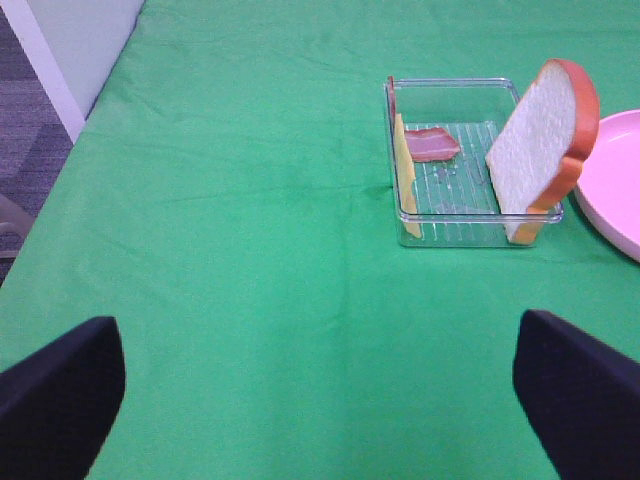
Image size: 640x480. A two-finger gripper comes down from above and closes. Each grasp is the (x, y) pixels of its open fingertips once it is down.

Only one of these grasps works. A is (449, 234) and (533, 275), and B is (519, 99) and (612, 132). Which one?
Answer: B

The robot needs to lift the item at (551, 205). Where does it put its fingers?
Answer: [[388, 178], [419, 182]]

